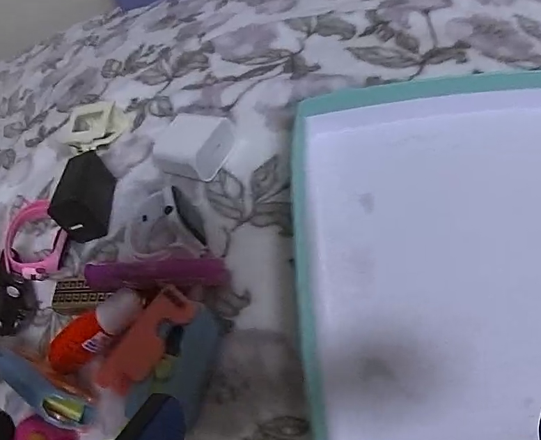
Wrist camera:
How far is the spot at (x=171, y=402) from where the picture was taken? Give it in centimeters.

The spot at (x=171, y=402) sits 9.9 cm from the camera.

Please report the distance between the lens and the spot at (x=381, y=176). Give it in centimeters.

From the viewpoint of this photo, the spot at (x=381, y=176) is 24.1 cm away.

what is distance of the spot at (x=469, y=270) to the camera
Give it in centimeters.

From where the picture was taken, the spot at (x=469, y=270) is about 19.5 cm away.

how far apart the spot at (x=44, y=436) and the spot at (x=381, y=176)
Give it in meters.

distance from the spot at (x=44, y=436) to the spot at (x=381, y=176) is roughly 0.240 m

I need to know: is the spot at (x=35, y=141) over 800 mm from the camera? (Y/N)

N

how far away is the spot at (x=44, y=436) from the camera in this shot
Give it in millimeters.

The depth of the spot at (x=44, y=436) is 187 mm.

